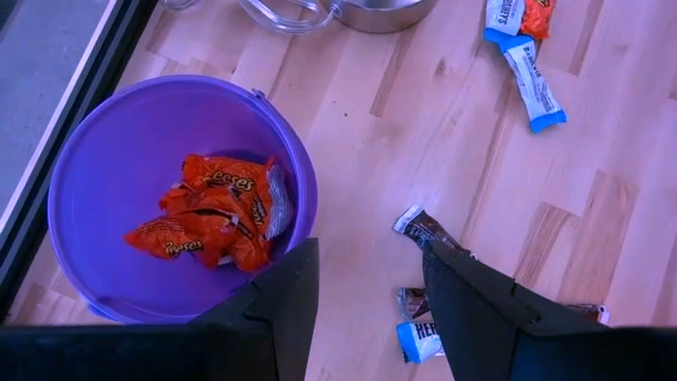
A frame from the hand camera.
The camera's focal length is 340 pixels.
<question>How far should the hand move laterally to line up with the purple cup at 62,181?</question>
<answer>Left 17cm.</answer>
